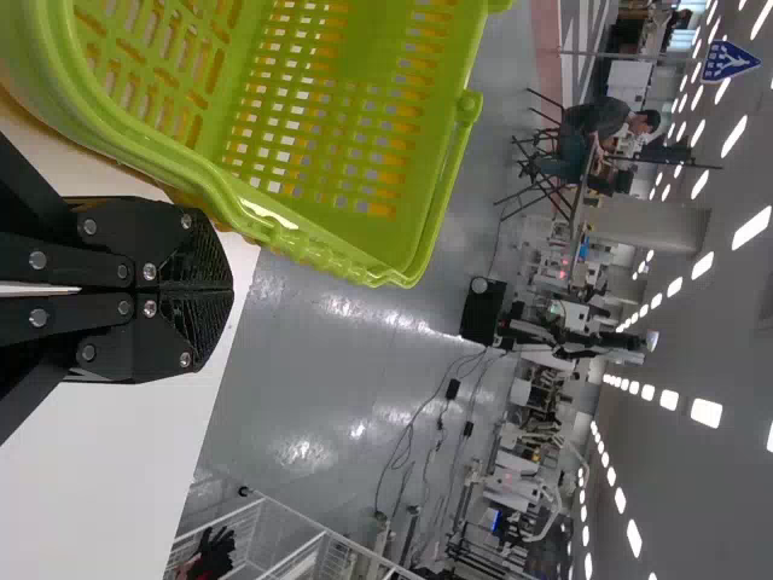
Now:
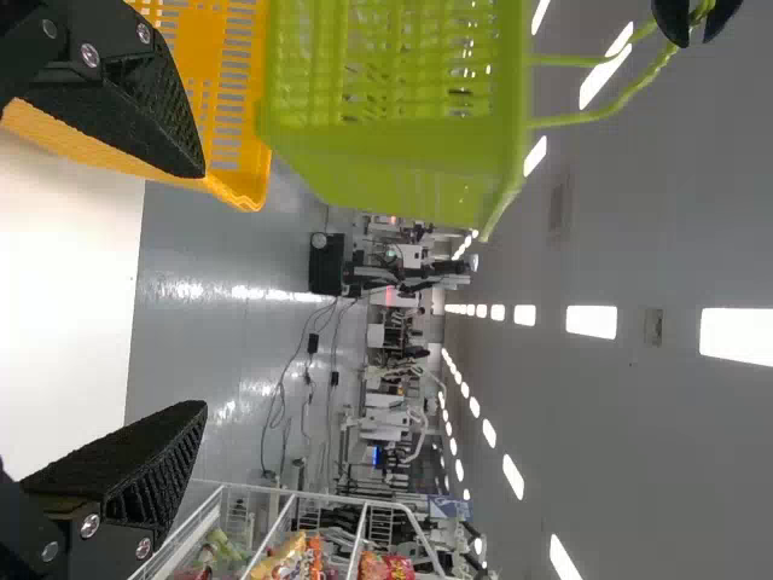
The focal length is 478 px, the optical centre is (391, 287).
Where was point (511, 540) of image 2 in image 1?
out of view
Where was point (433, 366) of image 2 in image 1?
[577, 438]
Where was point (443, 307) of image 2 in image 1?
[601, 376]
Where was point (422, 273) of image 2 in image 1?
[586, 341]
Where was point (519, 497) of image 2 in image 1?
out of view
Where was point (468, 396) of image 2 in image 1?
[613, 485]
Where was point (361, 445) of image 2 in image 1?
[483, 505]
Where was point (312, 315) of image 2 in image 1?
[457, 361]
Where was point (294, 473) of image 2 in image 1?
[406, 519]
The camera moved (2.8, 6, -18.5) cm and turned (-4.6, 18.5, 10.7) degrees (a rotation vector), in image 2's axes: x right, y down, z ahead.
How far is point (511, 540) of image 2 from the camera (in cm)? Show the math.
Match in image 1: out of view, so can't triangulate
Estimated depth ~ 673.6 cm
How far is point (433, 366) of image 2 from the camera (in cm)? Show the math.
Match in image 1: (577, 438)
Lens distortion: small
Without the rotation = (577, 438) rotated by (4.6, -18.5, -10.7) degrees = (432, 367)
Disparity in x = 432 - 433 = -1 px, too small to triangulate
Estimated depth ~ 971.4 cm
